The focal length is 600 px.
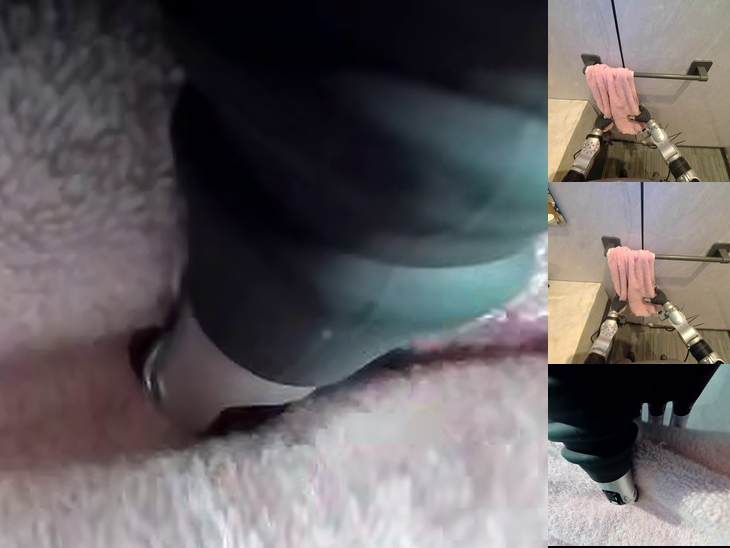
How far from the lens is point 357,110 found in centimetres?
7.5

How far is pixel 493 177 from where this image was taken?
7.7cm

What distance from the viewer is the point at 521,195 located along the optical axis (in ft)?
0.260

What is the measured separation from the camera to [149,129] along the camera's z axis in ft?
0.349

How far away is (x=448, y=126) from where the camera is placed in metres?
0.074

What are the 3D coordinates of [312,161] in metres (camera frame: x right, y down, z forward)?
(0.005, -0.015, 0.082)

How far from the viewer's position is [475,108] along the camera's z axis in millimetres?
73

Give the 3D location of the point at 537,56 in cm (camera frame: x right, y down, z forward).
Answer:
(2.6, -2.2, 6.6)

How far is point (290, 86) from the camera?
7.7 centimetres

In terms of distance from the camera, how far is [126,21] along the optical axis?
104 millimetres

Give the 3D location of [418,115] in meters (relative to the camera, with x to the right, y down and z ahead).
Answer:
(0.016, -0.018, 0.074)

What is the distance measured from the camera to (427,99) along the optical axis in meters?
0.073
